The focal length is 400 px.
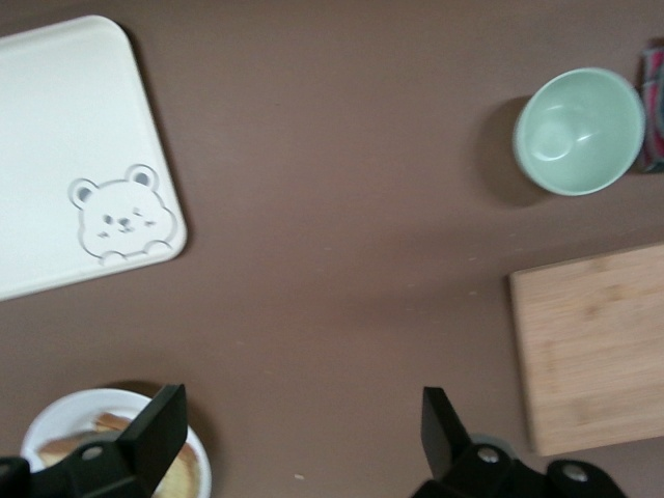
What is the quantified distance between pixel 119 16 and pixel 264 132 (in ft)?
0.645

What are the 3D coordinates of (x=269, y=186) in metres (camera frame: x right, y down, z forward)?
(-0.074, -0.073, 0.458)

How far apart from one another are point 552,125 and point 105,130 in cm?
48.9

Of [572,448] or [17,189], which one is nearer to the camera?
[17,189]

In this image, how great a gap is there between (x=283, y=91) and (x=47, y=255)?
1.108 ft

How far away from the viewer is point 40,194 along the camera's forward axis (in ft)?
1.502

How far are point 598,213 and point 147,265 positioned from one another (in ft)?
1.732

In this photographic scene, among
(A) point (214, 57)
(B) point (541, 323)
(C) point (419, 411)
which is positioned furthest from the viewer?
(C) point (419, 411)

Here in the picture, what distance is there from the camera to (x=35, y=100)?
1.444 ft

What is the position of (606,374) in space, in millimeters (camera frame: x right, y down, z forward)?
(324, 147, 475)

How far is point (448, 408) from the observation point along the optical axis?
0.429ft

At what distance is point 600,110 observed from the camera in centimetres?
40.8

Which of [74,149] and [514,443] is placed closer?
[74,149]

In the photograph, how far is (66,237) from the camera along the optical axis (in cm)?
46.6

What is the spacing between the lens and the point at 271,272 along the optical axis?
47.4cm

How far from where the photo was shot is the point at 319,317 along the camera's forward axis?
1.583 ft

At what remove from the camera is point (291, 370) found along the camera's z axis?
0.494 meters

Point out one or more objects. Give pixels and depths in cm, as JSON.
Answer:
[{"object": "light wooden cutting board", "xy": [591, 348], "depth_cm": 46.9}]
